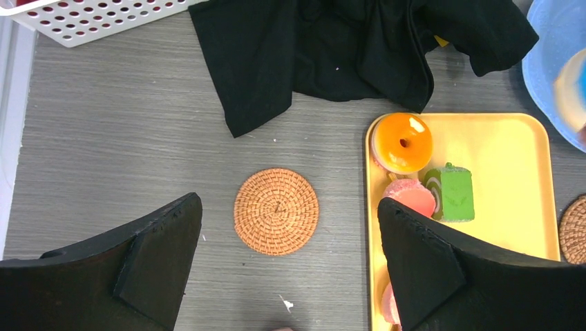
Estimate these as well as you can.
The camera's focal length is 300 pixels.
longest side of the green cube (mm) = 59
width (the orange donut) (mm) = 67
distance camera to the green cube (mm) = 304
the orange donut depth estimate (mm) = 333
